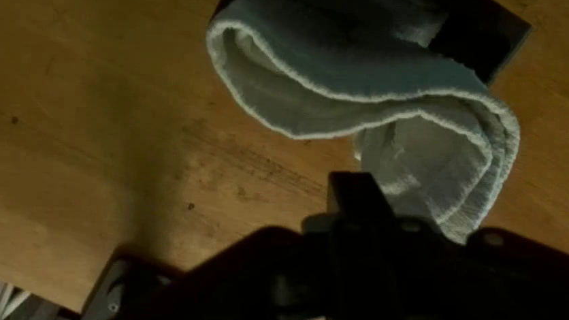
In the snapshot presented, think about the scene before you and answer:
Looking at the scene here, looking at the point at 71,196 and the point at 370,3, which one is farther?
the point at 71,196

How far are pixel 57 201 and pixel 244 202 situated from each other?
6.15 inches

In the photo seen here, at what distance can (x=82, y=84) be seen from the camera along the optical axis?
370 mm

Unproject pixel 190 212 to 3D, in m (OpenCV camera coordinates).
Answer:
(-0.079, 0.044, 0.419)

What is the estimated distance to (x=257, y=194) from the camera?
1.361 feet

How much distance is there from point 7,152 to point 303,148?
0.238 m

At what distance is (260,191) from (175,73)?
11.9 cm

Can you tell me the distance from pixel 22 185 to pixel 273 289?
0.356 metres

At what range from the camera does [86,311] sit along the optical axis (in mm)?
439

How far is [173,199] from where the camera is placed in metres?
0.414

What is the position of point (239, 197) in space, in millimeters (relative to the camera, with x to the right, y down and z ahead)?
(-38, 31, 416)

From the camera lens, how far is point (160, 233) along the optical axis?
42.7 centimetres

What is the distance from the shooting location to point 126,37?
35.7 centimetres

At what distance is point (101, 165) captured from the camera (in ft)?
1.307

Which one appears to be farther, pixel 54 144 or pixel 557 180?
pixel 557 180

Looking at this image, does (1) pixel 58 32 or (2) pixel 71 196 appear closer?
(1) pixel 58 32

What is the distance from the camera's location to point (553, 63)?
37.6 centimetres

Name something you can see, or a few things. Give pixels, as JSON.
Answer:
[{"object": "white towel", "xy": [342, 60]}]
